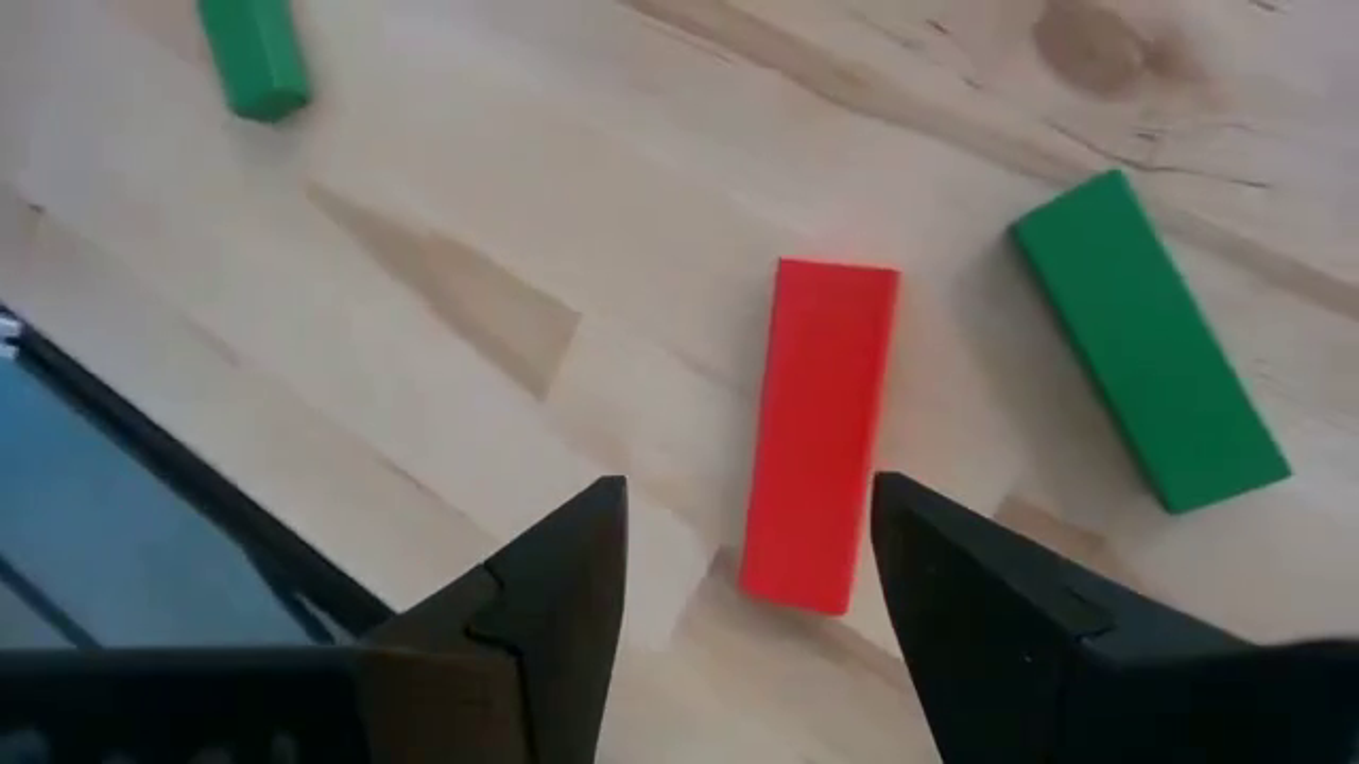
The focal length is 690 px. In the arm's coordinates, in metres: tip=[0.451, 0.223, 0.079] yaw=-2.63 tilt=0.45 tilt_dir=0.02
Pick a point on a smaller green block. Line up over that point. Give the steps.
Smaller green block: at (253, 51)
Spot straight below the gripper: (846, 416)
Gap right in the picture ≈ -0.197 m
Gap up in the picture ≈ 0.109 m
Picture right, in the arm's axes = (cos(yaw), sin(yaw)) = (cos(-2.63), sin(-2.63)) = (-0.872, -0.490)
Picture up, in the arm's axes = (-sin(yaw), cos(yaw)) = (0.490, -0.872)
Move = gap right × picture right + gap up × picture up = -0.197 × (-0.872, -0.490) + 0.109 × (0.490, -0.872) = (0.225, 0.001) m
New position = tip + move = (0.451, 0.223) + (0.225, 0.001) = (0.676, 0.224) m
Length of the move = √(0.225² + 0.001²) = 0.225 m
Already lined up (within 0.02 m)? 0.225 ≥ 0.02, so no
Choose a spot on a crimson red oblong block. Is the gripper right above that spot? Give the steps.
Crimson red oblong block: at (818, 433)
Spot straight below the gripper: (846, 416)
Gap right in the picture ≈ -0.007 m
Gap up in the picture ≈ -0.005 m
Picture right, in the arm's axes = (cos(yaw), sin(yaw)) = (cos(-2.63), sin(-2.63)) = (-0.872, -0.490)
Picture up, in the arm's axes = (-sin(yaw), cos(yaw)) = (0.490, -0.872)
Move = gap right × picture right + gap up × picture up = -0.007 × (-0.872, -0.490) + (-0.005) × (0.490, -0.872) = (0.004, 0.008) m
New position = tip + move = (0.451, 0.223) + (0.004, 0.008) = (0.455, 0.231) m
Length of the move = √(0.004² + 0.008²) = 0.009 m
Lined up (within 0.02 m)? 0.009 < 0.02, so yes
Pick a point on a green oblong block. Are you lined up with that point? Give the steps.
Green oblong block: at (1149, 338)
Spot straight below the gripper: (846, 416)
Gap right in the picture ≈ 0.065 m
Gap up in the picture ≈ 0.021 m
Picture right, in the arm's axes = (cos(yaw), sin(yaw)) = (cos(-2.63), sin(-2.63)) = (-0.872, -0.490)
Picture up, in the arm's axes = (-sin(yaw), cos(yaw)) = (0.490, -0.872)
Move = gap right × picture right + gap up × picture up = 0.065 × (-0.872, -0.490) + 0.021 × (0.490, -0.872) = (-0.046, -0.050) m
New position = tip + move = (0.451, 0.223) + (-0.046, -0.050) = (0.405, 0.173) m
Length of the move = √((-0.046)² + (-0.050)²) = 0.068 m
Lined up (within 0.02 m)? 0.068 ≥ 0.02, so no
